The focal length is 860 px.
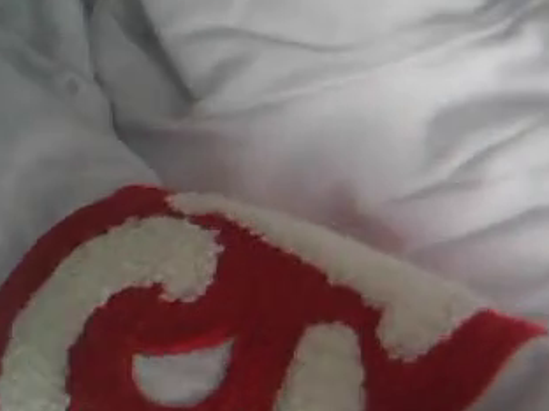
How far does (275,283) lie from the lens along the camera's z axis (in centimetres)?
15.0

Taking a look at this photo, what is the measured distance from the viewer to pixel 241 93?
20.1 cm

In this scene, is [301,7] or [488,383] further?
[301,7]

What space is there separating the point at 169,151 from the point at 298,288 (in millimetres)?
64

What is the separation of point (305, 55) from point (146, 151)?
0.140ft

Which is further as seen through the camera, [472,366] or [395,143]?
[395,143]

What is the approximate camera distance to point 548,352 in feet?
0.43

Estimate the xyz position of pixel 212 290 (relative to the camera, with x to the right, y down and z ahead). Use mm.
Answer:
(-11, 15, 152)

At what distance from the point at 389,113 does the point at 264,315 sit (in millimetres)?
76

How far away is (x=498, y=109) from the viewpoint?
0.20 m

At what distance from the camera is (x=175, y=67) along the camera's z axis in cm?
20.7

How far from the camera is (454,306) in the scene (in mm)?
141

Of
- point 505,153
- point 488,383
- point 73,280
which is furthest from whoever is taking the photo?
point 505,153

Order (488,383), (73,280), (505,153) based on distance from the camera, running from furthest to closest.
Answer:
(505,153)
(73,280)
(488,383)

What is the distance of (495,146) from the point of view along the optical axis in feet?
0.65

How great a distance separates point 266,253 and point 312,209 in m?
0.05

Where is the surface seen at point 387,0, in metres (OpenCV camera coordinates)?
(0.027, -0.049, 0.208)

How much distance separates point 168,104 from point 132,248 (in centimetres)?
5.3

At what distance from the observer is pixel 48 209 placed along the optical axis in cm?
18.1

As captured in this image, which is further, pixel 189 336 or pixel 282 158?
pixel 282 158

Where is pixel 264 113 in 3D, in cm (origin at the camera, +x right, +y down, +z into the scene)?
(-0.2, -2.1, 20.4)

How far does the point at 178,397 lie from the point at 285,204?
0.07 m

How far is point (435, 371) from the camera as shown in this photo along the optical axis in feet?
0.44
